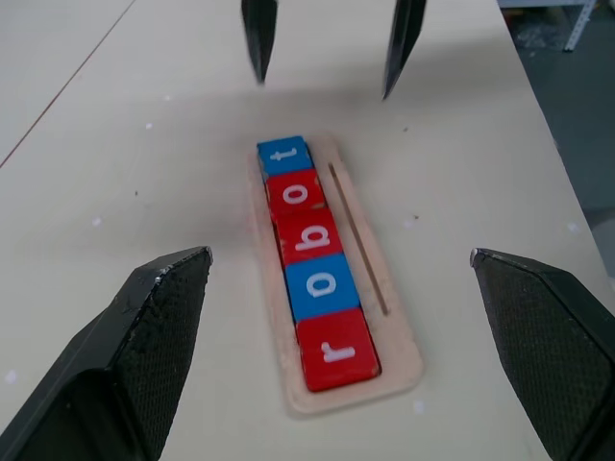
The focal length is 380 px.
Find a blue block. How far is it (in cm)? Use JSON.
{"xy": [321, 285], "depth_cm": 17.4}
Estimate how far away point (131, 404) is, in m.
0.061
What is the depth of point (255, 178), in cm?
23.4
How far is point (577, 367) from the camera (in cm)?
6.2
